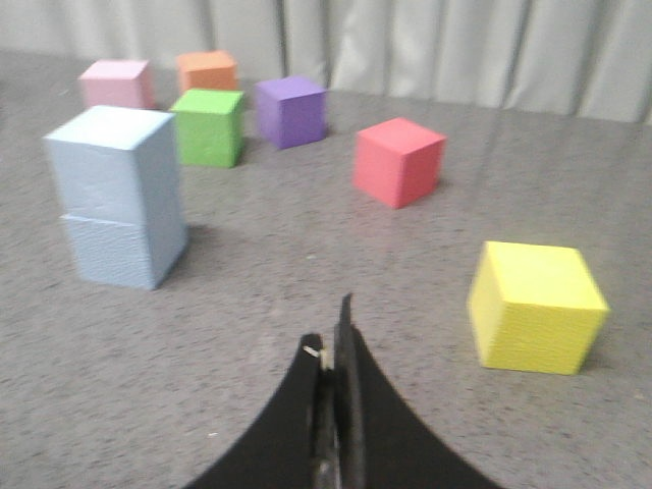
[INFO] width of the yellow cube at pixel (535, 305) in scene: 9.7 cm
